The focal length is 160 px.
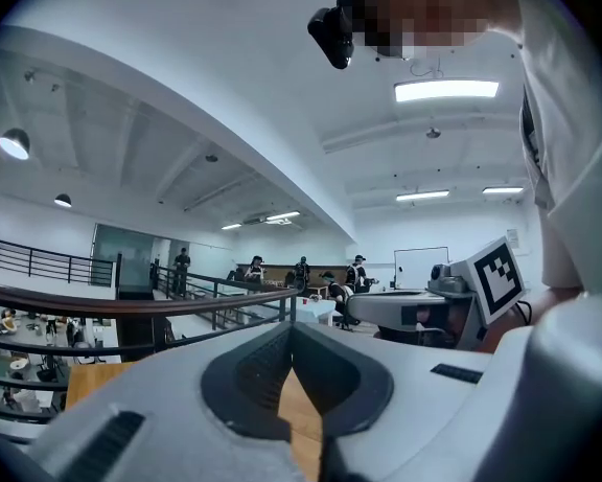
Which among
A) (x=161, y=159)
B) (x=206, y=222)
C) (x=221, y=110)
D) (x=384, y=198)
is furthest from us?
(x=206, y=222)

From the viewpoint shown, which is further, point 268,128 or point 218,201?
point 218,201

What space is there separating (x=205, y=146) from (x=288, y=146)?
2213mm

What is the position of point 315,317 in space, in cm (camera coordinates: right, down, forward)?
(16.9, 87.8, 170.0)

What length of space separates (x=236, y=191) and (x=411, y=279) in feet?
16.980

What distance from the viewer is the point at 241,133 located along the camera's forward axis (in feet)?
3.515

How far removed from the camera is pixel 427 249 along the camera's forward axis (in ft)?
10.179

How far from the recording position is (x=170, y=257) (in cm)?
489.4

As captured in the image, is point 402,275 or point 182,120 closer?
point 182,120

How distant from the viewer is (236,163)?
3.266 metres

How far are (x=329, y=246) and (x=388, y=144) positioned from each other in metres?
3.520

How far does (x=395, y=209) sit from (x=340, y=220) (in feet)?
8.539

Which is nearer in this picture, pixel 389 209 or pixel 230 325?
pixel 230 325

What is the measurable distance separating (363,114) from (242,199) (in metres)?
4.050

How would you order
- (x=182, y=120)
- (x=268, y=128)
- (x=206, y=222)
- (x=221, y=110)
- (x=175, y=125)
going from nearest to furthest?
1. (x=182, y=120)
2. (x=221, y=110)
3. (x=268, y=128)
4. (x=175, y=125)
5. (x=206, y=222)

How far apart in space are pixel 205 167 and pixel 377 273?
221.01 inches

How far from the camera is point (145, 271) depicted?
4321 millimetres

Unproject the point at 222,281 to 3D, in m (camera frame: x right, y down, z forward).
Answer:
(-1.271, 0.660, 2.317)

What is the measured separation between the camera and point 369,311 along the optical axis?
0.505 feet

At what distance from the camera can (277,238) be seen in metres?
6.276

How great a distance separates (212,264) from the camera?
235.85 inches

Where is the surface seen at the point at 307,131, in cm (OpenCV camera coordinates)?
(12.6, -175.2, 223.3)

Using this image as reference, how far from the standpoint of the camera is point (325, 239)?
5.488 m
